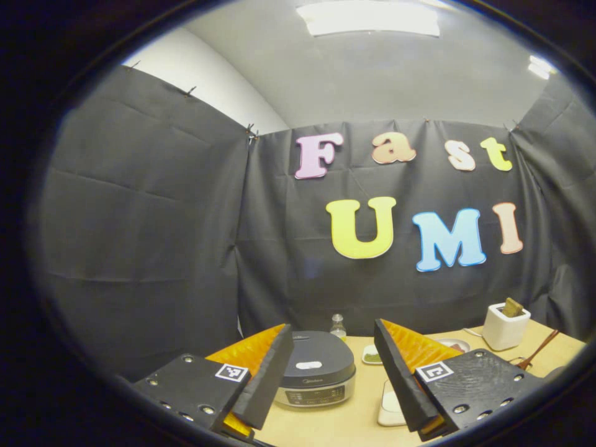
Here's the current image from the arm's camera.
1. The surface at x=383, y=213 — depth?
93.8 cm
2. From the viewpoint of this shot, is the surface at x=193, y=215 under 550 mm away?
no
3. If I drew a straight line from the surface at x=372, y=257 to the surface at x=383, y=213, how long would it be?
26.0 cm
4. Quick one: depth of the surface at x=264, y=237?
113.7 cm
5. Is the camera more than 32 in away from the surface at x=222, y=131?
yes
